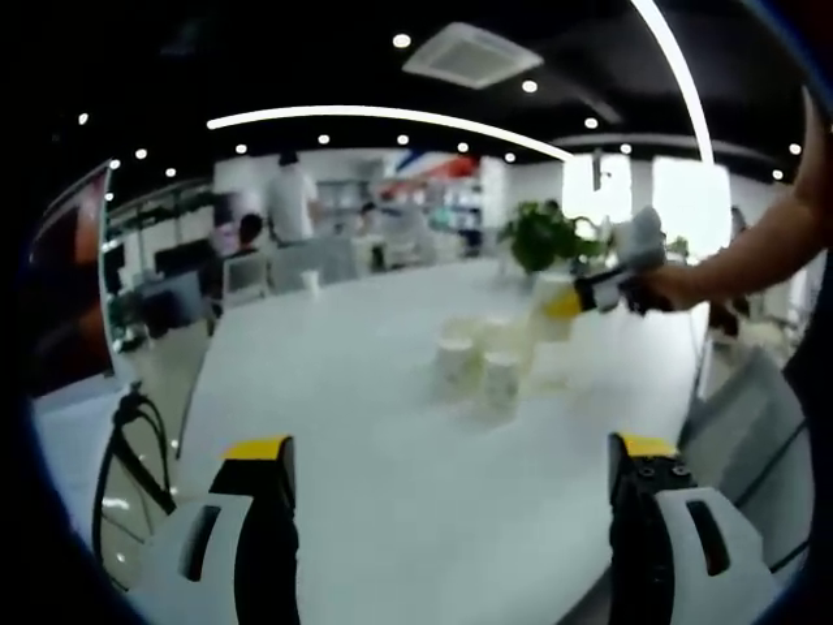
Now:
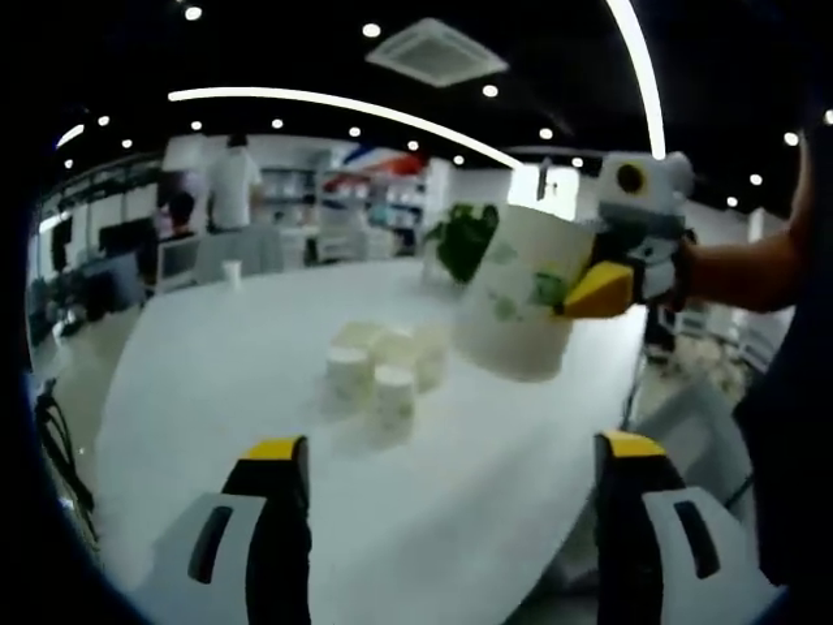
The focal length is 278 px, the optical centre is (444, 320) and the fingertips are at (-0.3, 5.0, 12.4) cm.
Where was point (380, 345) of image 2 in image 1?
[482, 333]
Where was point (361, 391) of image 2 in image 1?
[468, 374]
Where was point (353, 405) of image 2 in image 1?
[461, 387]
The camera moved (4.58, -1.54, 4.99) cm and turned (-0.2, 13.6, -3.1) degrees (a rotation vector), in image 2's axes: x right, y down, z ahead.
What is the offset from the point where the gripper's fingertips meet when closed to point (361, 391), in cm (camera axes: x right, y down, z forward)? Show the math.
Match in image 1: (468, 374)
Lens distortion: too large to triangulate
Depth ≈ 34.1 cm
Right of the camera ≈ -10.8 cm
Down from the camera ≈ 9.2 cm
Offset = (right, down, depth) − fingertips = (-10.8, 9.2, 34.1) − (-0.3, 5.0, 12.4) = (-10.5, 4.2, 21.7) cm
If I closed now, would that point be between the fingertips? no
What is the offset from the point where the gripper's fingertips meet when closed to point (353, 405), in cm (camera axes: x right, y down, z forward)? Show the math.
Match in image 1: (461, 387)
Lens distortion: too large to triangulate
Depth ≈ 34.3 cm
Right of the camera ≈ -12.1 cm
Down from the camera ≈ 11.3 cm
Offset = (right, down, depth) − fingertips = (-12.1, 11.3, 34.3) − (-0.3, 5.0, 12.4) = (-11.8, 6.3, 21.9) cm
If I closed now, would that point be between the fingertips? no
